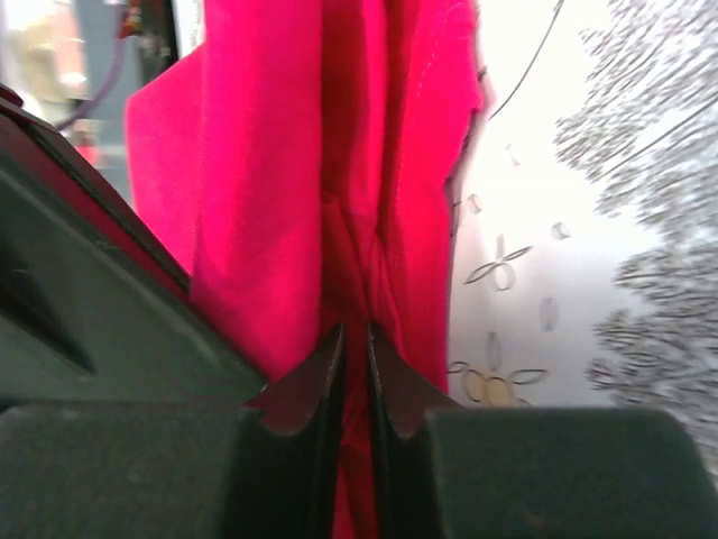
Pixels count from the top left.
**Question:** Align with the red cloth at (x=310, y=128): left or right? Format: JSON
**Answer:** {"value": "left"}

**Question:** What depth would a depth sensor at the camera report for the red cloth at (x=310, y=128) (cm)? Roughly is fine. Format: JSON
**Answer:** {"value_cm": 11}

